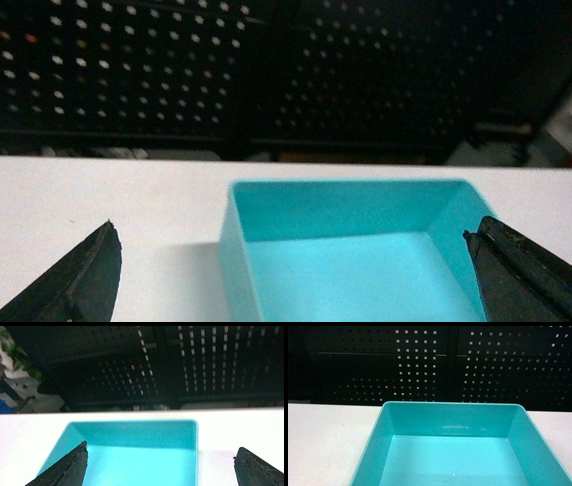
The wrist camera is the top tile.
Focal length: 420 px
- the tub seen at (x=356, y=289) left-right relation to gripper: right
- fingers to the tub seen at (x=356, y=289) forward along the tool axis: 25.5 centimetres
